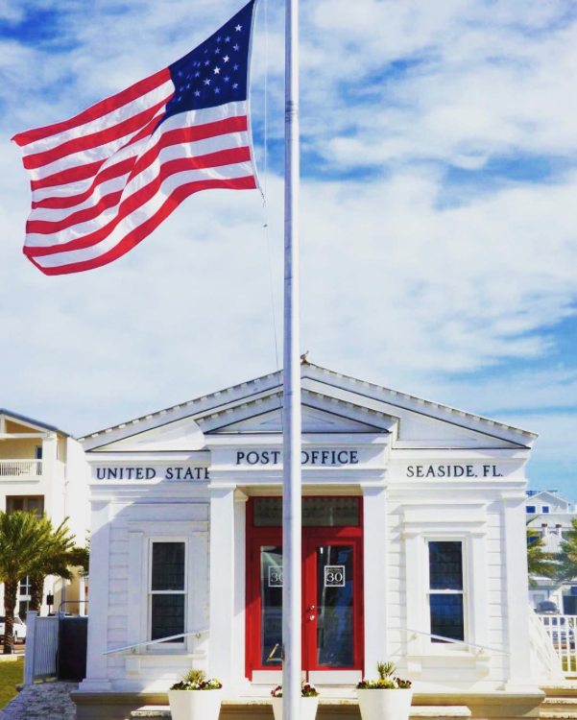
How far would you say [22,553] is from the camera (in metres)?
40.3

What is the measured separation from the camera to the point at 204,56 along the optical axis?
1234 cm

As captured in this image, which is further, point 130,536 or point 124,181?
point 130,536

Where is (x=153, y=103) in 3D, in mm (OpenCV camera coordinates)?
(-1639, -3109, 12578)

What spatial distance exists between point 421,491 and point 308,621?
2.91 meters

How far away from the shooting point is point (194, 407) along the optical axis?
18.8 metres

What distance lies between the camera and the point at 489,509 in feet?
57.6

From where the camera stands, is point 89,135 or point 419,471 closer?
point 89,135

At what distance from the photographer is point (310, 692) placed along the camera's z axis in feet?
49.0

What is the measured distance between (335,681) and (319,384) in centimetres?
543

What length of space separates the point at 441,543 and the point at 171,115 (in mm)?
8845

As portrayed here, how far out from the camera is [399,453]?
17.9m

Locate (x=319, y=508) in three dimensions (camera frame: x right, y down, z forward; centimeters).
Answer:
(52, 252, 1766)

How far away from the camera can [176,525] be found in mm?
17750

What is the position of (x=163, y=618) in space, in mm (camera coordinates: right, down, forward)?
(-2115, 4384, 17609)

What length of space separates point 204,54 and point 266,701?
31.0 ft

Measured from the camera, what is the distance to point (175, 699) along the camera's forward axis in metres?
15.1

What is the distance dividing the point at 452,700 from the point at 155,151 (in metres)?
9.92

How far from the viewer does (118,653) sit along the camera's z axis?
17406mm

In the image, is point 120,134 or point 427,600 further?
point 427,600

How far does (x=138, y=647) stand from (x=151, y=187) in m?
8.55
